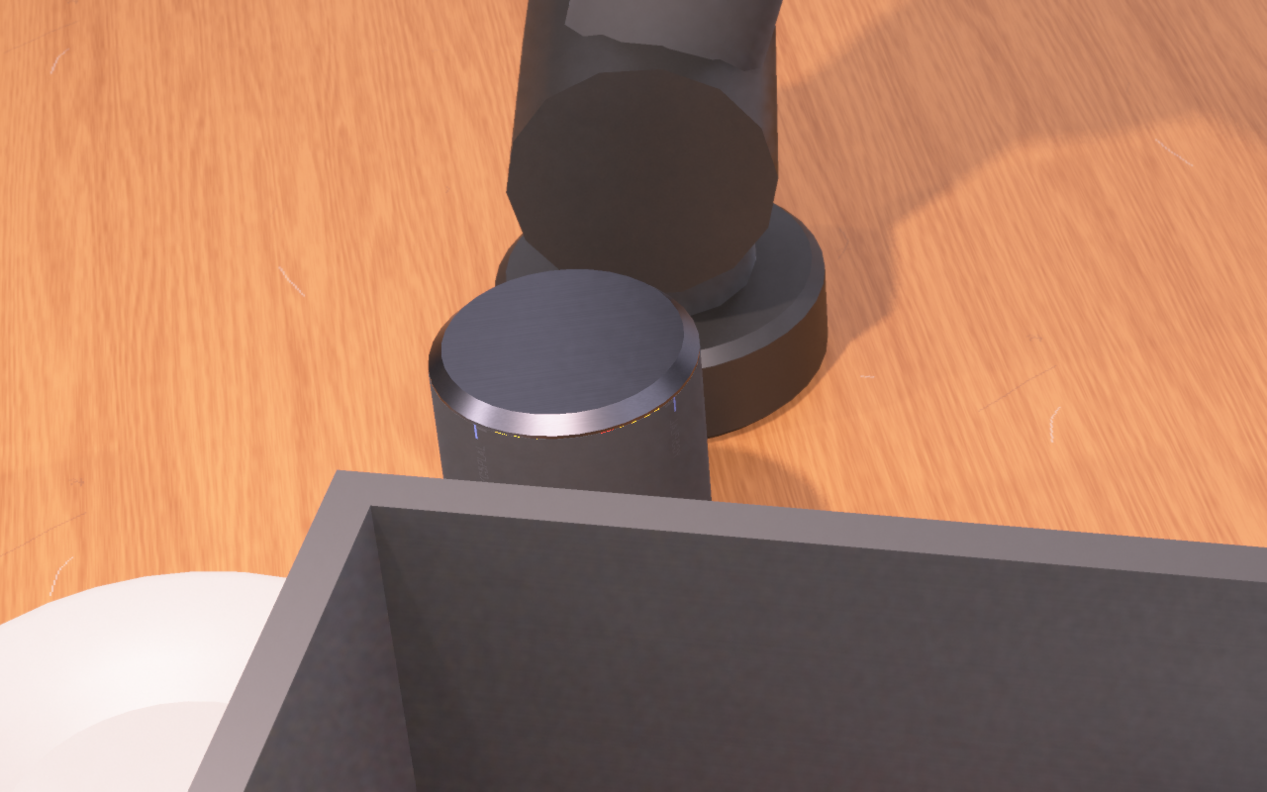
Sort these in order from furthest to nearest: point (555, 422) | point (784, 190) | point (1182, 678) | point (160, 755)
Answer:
point (784, 190), point (160, 755), point (555, 422), point (1182, 678)

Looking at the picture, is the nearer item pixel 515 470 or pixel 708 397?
pixel 515 470

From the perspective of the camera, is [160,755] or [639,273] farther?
[639,273]

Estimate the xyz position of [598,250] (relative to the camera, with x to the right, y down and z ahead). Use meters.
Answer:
(-0.011, -0.044, 0.929)

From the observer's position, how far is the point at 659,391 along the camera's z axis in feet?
2.66

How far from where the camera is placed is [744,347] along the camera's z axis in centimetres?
95.0

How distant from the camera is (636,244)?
0.93m

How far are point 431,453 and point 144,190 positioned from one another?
0.20 m

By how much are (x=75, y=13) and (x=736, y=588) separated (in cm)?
68.9

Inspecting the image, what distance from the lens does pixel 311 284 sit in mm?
1051

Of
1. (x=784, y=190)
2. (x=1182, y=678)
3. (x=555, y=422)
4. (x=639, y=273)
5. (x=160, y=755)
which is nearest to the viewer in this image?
(x=1182, y=678)

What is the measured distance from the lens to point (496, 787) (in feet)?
2.11

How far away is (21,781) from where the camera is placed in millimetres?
860

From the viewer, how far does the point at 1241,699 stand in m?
0.58

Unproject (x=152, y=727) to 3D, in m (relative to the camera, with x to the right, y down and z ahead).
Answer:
(-0.137, 0.094, 0.874)

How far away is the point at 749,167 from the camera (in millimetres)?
909

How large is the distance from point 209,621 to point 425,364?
5.92 inches

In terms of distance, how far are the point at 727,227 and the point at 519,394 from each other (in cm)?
13.6

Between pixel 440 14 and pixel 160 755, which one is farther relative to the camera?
pixel 440 14

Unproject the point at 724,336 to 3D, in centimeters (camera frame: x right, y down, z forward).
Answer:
(2.8, -1.9, 95.1)

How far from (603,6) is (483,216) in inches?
7.34

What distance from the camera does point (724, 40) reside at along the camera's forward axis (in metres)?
0.90

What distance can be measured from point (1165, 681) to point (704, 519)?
9.3 cm
